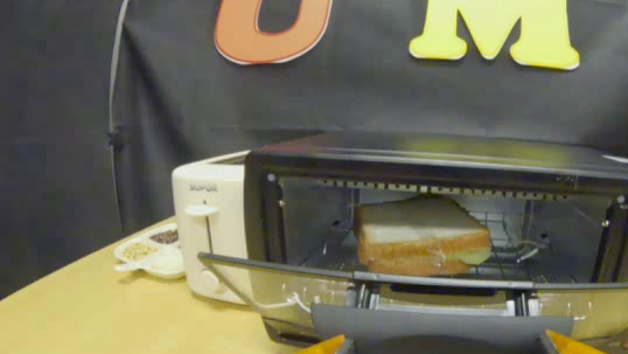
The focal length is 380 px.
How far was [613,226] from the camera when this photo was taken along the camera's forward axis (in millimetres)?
191

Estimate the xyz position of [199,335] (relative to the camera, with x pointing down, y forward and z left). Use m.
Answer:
(0.162, 0.325, 0.121)

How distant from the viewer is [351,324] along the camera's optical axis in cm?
14.6

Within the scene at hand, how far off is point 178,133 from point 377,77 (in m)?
0.477

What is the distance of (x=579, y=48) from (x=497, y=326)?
74.0 cm

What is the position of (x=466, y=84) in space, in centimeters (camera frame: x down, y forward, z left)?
(-20.8, 67.1, -27.8)

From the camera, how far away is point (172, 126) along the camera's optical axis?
86.8 centimetres

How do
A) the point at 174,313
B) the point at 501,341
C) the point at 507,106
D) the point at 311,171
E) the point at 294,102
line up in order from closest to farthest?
the point at 501,341, the point at 311,171, the point at 174,313, the point at 507,106, the point at 294,102

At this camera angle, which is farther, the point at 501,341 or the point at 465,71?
the point at 465,71

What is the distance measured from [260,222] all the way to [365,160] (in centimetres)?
9.2

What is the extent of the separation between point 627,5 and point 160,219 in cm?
121.4

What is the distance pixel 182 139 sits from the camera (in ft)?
2.826

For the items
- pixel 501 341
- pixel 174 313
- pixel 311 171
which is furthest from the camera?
pixel 174 313

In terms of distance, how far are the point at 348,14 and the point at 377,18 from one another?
6.4cm

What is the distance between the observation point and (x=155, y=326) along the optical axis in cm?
33.9

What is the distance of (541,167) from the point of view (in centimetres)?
20.5

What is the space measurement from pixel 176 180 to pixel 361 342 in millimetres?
301

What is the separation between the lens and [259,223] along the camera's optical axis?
10.72 inches

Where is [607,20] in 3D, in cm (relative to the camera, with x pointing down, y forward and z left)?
(-40.7, 56.5, -56.8)

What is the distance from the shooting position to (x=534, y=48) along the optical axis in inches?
24.56

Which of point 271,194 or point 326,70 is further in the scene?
point 326,70

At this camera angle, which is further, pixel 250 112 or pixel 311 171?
pixel 250 112

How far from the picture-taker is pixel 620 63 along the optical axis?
1.814 feet
